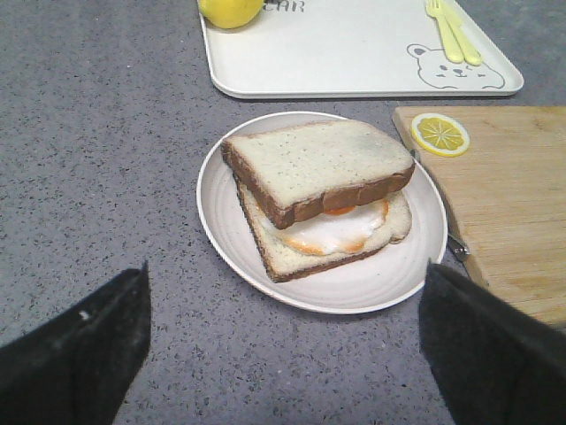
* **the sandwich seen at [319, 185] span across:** 0.14 meters
